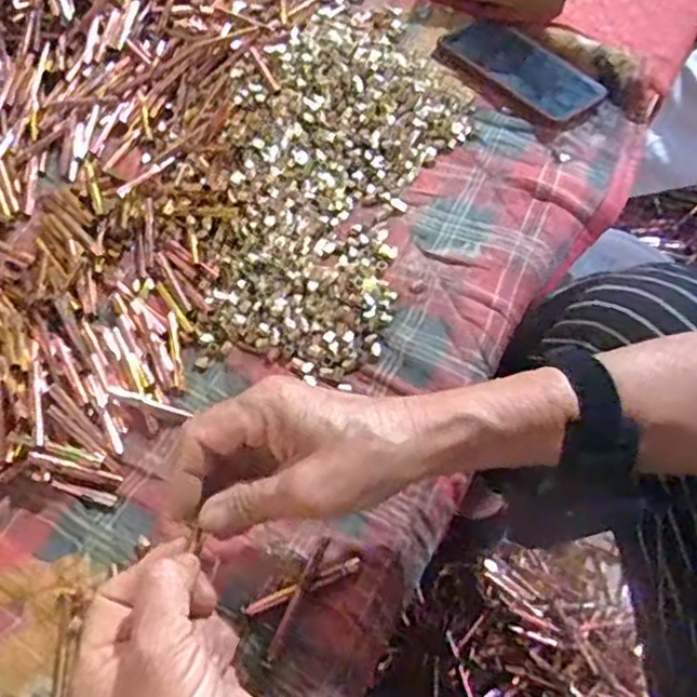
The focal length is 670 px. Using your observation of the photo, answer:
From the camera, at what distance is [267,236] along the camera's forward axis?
1.654ft

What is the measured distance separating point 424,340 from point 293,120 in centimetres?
21.6

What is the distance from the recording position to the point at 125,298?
48.9 cm

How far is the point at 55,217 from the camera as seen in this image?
523mm

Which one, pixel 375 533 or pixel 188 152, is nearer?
pixel 375 533

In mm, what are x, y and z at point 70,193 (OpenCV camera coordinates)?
(-231, -129, 540)

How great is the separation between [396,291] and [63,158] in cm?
32.0

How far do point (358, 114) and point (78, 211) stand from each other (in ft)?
0.806

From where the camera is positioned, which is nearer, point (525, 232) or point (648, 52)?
point (525, 232)

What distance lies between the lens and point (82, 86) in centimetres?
58.8

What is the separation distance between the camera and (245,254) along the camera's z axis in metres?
0.497

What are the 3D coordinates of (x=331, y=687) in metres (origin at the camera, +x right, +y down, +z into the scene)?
(-0.010, 0.186, 0.392)

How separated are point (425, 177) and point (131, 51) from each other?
30.9 cm

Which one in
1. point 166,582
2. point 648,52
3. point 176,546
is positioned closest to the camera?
point 166,582

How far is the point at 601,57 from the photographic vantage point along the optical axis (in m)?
0.609

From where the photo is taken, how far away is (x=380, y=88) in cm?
57.0

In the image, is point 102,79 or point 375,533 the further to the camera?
point 102,79

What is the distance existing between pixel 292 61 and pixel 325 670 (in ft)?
1.502

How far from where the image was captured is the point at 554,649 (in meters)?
0.748

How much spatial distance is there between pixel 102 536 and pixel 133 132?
349mm

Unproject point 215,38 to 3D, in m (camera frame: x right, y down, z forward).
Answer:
(-0.120, -0.280, 0.577)

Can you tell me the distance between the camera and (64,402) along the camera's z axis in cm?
43.3

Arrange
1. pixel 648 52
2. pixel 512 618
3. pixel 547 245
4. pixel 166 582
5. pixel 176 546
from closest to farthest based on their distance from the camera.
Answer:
1. pixel 166 582
2. pixel 176 546
3. pixel 547 245
4. pixel 648 52
5. pixel 512 618
